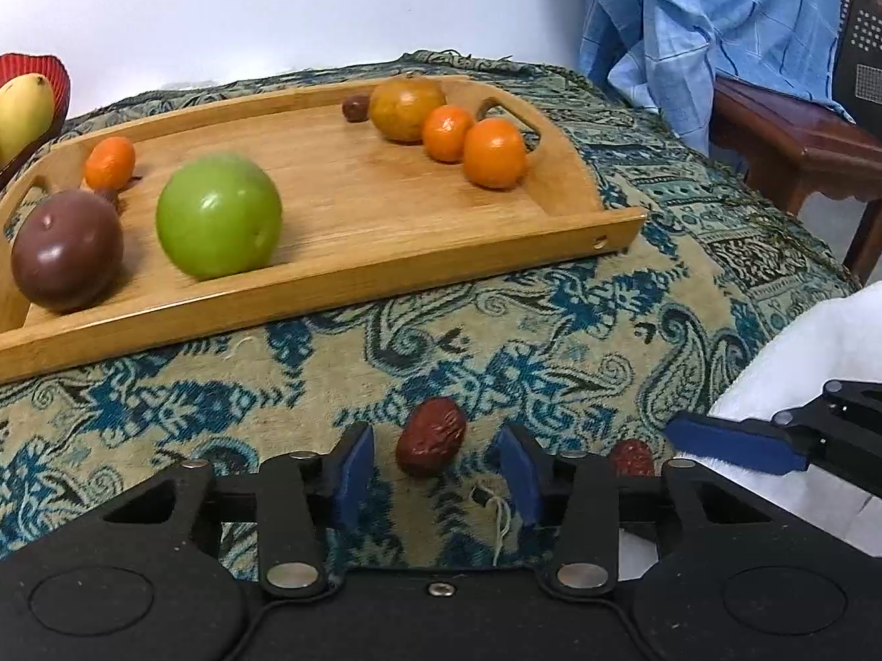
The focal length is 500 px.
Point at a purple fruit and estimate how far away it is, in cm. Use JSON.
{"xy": [67, 250], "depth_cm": 18.0}
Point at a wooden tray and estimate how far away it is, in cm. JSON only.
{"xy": [337, 207], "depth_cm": 27.3}
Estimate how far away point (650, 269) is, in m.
0.27
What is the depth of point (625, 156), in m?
0.39
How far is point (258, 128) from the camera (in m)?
0.35
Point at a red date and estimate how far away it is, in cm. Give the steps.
Position in the image: (432, 435)
Endpoints: (414, 476), (450, 398)
Span in pixels = √((450 - 414)² + (476 - 398)²) = 86 px
True span ≈ 3.1 cm
Distance from the camera = focal length × true span / span in pixels = 500 × 3.1 / 86 = 18.0 cm
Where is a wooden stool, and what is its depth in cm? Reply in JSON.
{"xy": [808, 147], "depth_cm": 46.3}
